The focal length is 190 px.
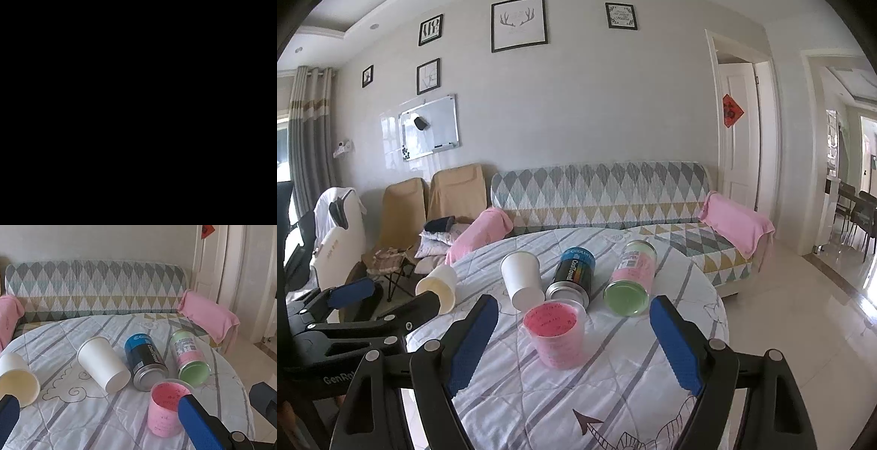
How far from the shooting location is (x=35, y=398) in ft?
0.832

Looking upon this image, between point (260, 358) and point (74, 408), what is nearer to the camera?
point (74, 408)

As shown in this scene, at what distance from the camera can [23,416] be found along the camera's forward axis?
229mm

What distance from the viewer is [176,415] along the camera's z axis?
0.218m

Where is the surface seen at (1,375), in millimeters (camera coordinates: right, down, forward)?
(-184, 53, 209)

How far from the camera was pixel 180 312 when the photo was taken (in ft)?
5.653

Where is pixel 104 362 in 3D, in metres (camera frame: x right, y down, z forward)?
(-0.054, 0.040, 0.303)

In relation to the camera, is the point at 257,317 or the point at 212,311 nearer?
the point at 212,311

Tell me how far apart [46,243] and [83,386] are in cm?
136.0

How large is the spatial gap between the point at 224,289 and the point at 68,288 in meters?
2.186

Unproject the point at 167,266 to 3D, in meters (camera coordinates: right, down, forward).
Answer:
(0.292, -0.653, 1.684)

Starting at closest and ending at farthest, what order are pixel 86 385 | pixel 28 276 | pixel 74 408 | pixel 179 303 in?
1. pixel 74 408
2. pixel 86 385
3. pixel 28 276
4. pixel 179 303

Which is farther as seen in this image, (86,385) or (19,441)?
(86,385)

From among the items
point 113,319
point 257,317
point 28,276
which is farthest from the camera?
point 257,317

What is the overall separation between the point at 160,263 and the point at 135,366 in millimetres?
1552

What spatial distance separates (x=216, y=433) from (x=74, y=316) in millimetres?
1395

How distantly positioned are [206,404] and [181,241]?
1.786 metres

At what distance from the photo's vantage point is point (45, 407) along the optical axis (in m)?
0.255

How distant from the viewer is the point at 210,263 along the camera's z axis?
8.361 ft

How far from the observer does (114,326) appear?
0.542 meters

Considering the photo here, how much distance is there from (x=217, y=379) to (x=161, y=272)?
1.393 meters

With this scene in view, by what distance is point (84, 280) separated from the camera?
1.334 metres

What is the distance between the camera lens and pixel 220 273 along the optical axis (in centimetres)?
250.6
